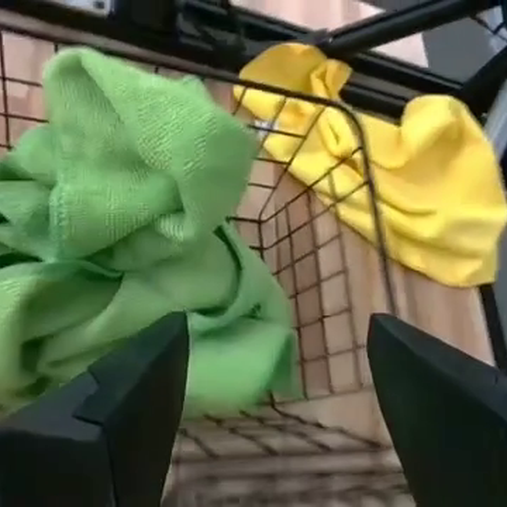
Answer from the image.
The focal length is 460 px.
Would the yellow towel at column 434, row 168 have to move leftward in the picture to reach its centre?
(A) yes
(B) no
A
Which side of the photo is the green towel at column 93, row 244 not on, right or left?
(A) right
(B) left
A
